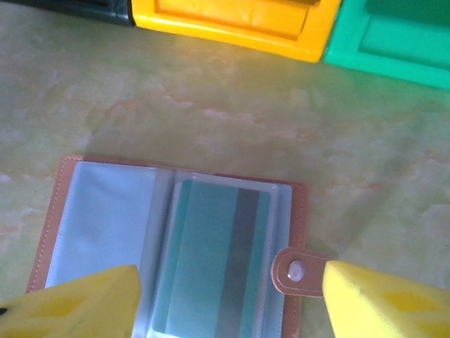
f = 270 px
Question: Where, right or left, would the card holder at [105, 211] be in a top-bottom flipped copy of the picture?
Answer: left

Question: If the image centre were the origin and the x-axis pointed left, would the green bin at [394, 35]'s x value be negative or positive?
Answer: negative

